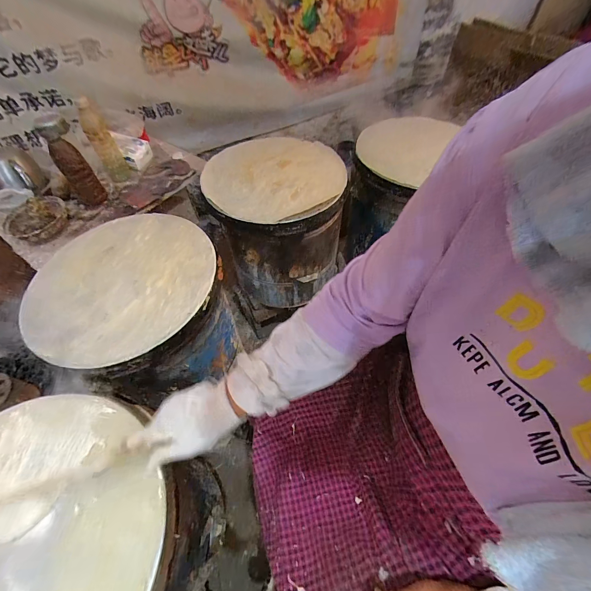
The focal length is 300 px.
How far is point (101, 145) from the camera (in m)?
0.787
